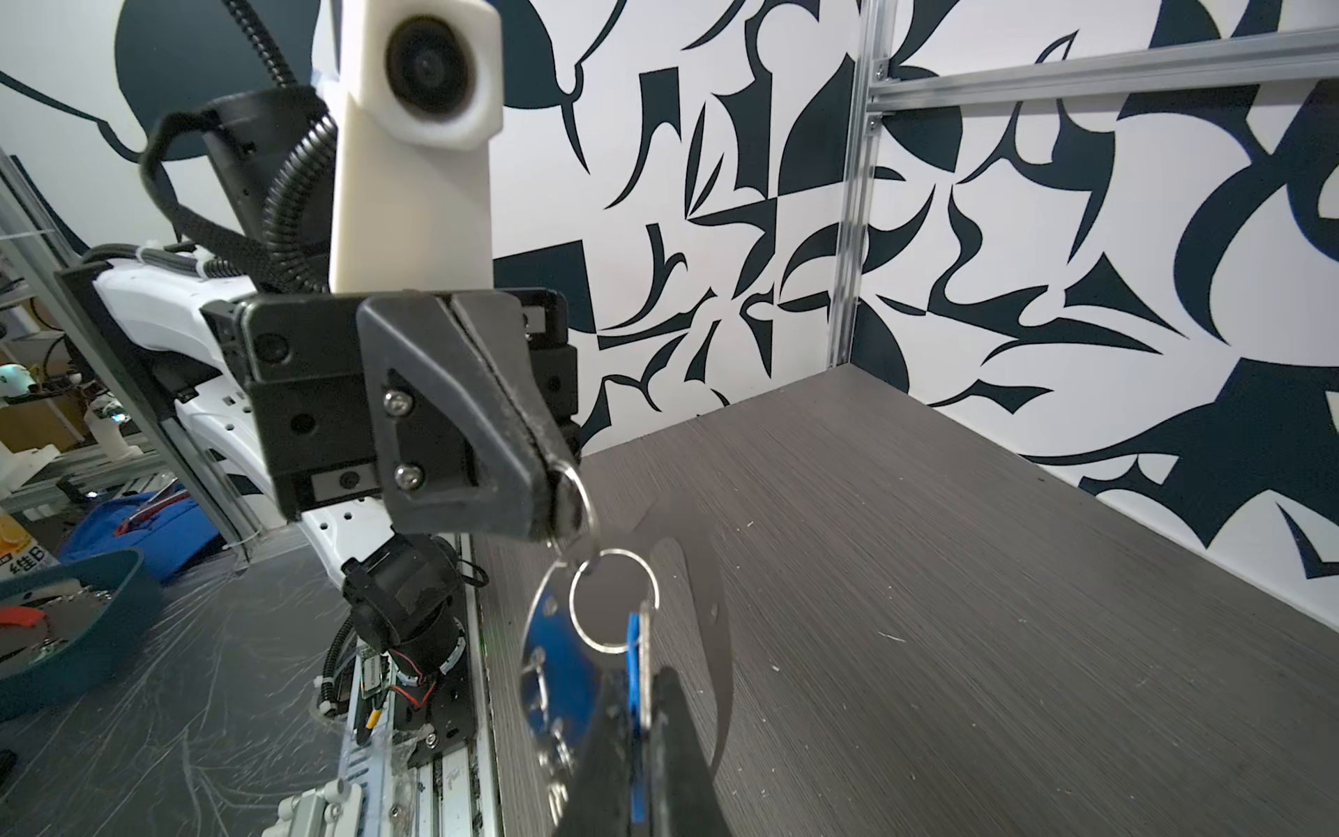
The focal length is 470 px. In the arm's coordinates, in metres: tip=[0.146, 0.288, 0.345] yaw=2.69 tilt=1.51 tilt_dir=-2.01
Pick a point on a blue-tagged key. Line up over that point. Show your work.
Blue-tagged key: pixel (639, 653)
Spot straight below the gripper: (633, 691)
Error right in the image ≈ 0.003 m
Error up in the image ≈ 0.001 m
Image right, in the arm's axes = (cos(yaw), sin(yaw)) = (cos(2.69), sin(2.69)) = (-0.900, 0.436)
Image up, in the arm's axes = (-sin(yaw), cos(yaw)) = (-0.436, -0.900)
Move = error right × image right + error up × image up = 0.003 × (-0.900, 0.436) + 0.001 × (-0.436, -0.900) = (-0.003, 0.000) m
Goal = tip + move = (0.146, 0.288) + (-0.003, 0.000) = (0.143, 0.288) m
Length of the move = √((-0.003)² + 0.000²) = 0.003 m
Lined up before the move (within 0.02 m)? 0.003 < 0.02, so yes
